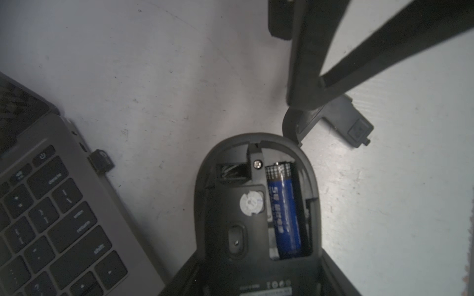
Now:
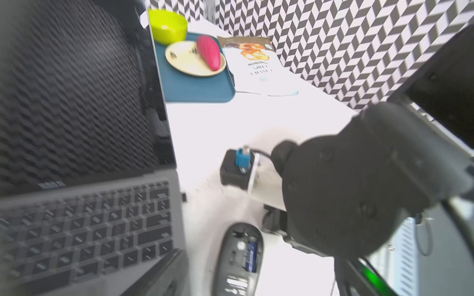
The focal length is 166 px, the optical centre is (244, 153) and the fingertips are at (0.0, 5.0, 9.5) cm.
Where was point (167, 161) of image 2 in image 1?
[19, 106]
